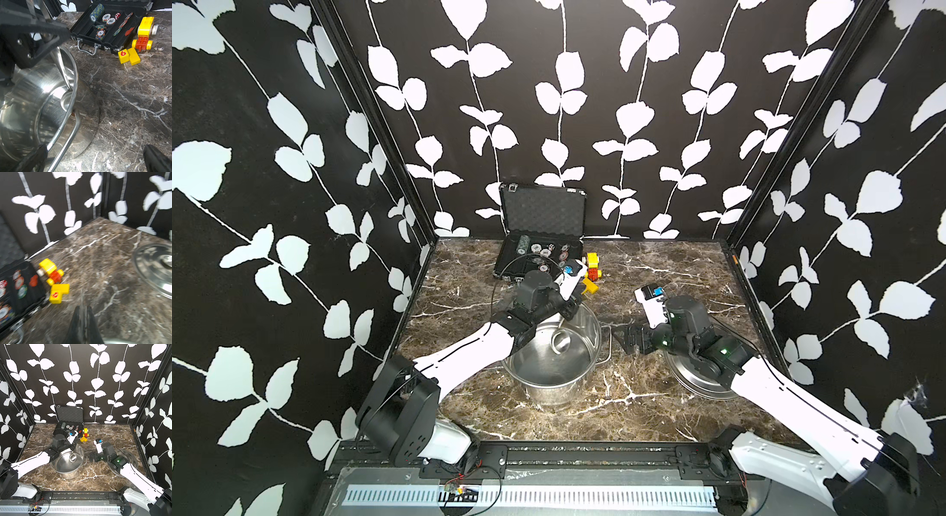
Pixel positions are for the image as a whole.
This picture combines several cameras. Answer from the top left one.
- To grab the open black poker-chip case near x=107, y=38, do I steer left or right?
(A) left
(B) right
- B
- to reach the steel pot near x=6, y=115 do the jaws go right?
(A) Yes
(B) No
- B
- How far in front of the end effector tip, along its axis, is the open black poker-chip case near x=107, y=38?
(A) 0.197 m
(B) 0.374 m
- B
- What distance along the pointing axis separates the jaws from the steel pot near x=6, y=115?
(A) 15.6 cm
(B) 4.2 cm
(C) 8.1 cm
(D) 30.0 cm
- A
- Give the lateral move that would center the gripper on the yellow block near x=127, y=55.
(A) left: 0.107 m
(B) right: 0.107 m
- B
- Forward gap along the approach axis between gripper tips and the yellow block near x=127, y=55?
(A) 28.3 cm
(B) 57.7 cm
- A
